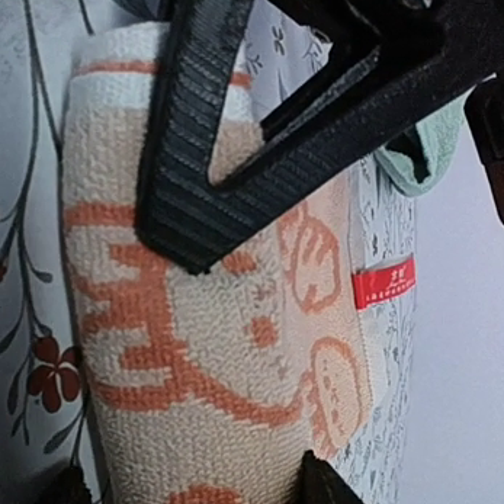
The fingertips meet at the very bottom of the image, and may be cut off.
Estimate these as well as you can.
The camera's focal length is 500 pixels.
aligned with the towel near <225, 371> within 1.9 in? Yes
